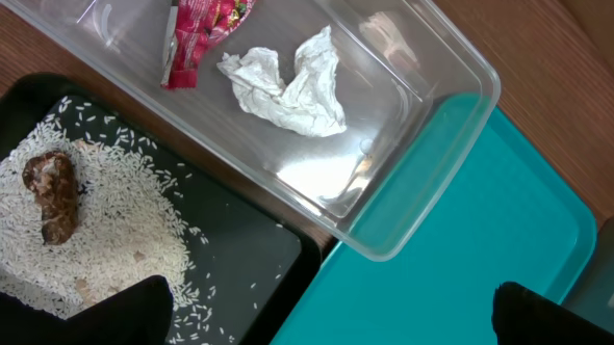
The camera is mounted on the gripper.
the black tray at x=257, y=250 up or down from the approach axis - Down
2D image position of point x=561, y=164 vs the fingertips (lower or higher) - Higher
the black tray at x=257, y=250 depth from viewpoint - 32.9 cm
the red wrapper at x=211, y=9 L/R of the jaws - Left
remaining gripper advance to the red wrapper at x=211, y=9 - 23.8 cm
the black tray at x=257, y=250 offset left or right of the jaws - Left: 7.5 cm
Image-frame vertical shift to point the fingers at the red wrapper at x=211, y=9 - Up
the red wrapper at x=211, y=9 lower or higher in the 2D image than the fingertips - Higher
